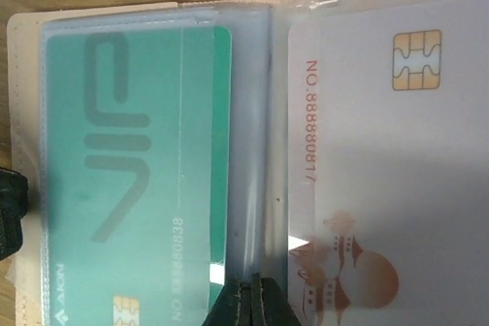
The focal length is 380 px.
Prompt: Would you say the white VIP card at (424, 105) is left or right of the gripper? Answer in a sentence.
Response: In the photo, the white VIP card at (424, 105) is found to the right of the gripper.

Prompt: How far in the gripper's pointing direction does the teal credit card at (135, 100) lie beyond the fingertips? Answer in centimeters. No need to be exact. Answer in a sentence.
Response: The remaining forward travel before the fingers are even with the teal credit card at (135, 100) is 2 cm.

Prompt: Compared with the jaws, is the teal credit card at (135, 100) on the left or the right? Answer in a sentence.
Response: To bring the tool in line with the teal credit card at (135, 100), nudge it left.

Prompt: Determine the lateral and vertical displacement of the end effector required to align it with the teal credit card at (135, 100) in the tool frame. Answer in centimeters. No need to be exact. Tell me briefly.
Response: Move 3 cm to the left and 5 cm up.

